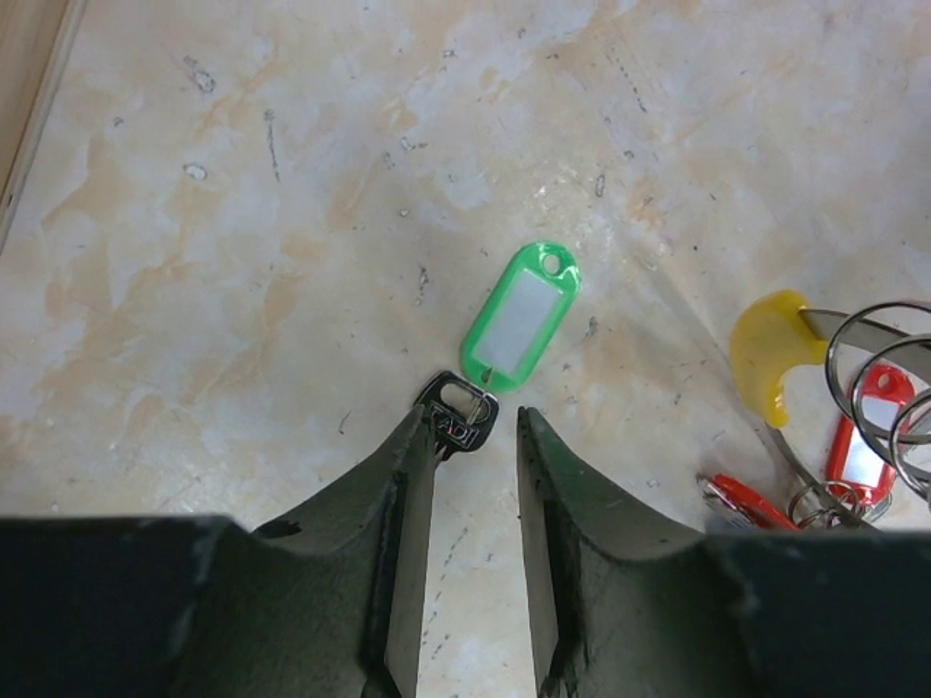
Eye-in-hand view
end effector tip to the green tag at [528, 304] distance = 0.043 m
